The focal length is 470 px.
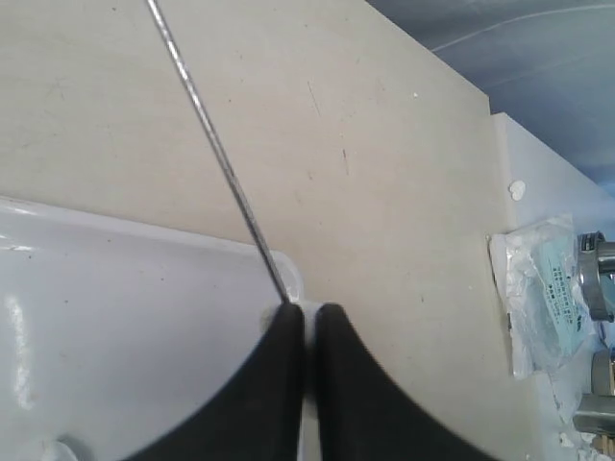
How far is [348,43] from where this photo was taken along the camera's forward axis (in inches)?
18.89

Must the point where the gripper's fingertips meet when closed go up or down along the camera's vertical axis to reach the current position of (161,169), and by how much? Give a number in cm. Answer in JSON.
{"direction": "up", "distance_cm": 5.5}

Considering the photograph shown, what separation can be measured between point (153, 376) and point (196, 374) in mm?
28

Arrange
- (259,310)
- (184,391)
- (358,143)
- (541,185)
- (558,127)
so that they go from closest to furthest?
1. (184,391)
2. (259,310)
3. (358,143)
4. (541,185)
5. (558,127)

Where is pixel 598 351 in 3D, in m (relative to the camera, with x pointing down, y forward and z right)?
(0.339, 1.144, 0.698)

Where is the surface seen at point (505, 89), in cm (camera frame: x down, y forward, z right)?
(-25.0, 99.2, 41.5)

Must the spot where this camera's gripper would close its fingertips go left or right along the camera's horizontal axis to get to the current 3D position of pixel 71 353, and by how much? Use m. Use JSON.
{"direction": "left", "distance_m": 0.109}

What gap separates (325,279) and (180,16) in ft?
0.719

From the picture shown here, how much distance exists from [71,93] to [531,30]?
78.1 cm

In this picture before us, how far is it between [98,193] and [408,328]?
1.092 feet

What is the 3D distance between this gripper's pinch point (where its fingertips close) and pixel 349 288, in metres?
0.291

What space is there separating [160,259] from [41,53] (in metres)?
0.120

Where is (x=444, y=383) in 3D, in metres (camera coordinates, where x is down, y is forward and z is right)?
(0.186, 0.509, 0.147)

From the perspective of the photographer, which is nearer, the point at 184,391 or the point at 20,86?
the point at 20,86

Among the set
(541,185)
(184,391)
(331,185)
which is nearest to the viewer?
(184,391)

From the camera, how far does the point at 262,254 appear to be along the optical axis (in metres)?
0.323

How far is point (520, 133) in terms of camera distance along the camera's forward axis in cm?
88.8

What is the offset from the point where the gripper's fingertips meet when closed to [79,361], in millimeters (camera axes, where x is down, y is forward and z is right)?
(39, 101, -107)

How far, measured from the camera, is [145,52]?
0.285 m

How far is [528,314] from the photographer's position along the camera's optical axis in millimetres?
701

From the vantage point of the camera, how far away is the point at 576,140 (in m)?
1.284

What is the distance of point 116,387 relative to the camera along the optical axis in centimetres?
23.2

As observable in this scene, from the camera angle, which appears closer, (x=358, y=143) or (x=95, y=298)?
(x=95, y=298)

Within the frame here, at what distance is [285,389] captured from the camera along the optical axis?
0.077 meters

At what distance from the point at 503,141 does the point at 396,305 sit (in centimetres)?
47.7

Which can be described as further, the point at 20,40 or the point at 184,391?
the point at 184,391

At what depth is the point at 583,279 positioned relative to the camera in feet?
3.497
